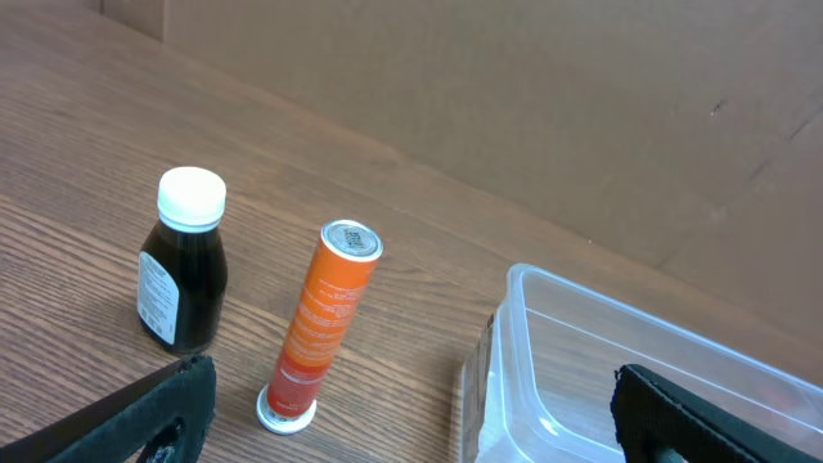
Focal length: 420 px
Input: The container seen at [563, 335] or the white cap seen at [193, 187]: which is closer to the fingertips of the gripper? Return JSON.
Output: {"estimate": "white cap"}
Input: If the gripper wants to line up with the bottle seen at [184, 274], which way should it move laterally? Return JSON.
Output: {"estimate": "left"}
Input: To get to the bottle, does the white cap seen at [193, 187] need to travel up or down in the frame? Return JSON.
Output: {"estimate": "down"}
